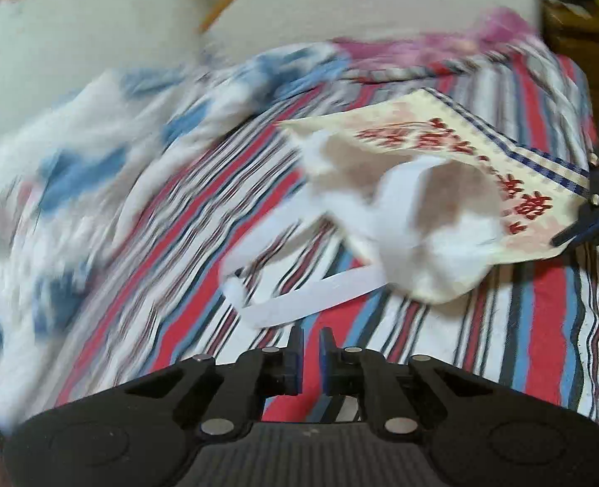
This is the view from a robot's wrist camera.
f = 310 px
closer one (the surface at column 54, row 227, the surface at column 341, row 245)	surface at column 341, row 245
camera range to the surface at column 203, row 14 (inches)	46
depth reading for the surface at column 270, row 247 (inches)	13
camera range to the surface at column 114, row 242 (inches)	20
the surface at column 89, row 393 camera range (inches)	11
distance from camera to the surface at column 465, row 343 (inches)	7
true distance the surface at column 465, row 343 to the surface at column 270, row 247 (inches)	8
